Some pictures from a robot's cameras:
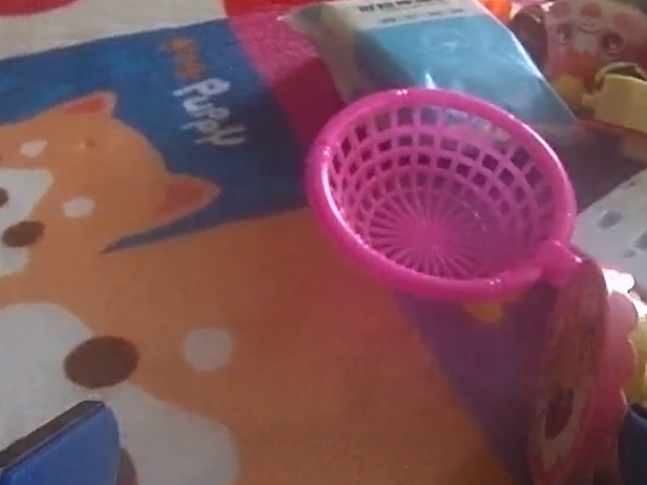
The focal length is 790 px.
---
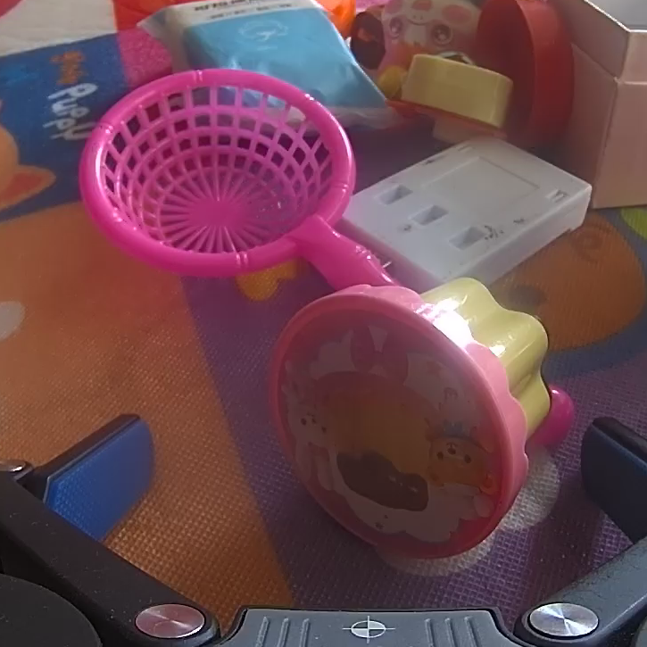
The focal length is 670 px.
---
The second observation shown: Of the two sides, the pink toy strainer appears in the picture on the left.
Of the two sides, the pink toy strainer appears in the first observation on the right.
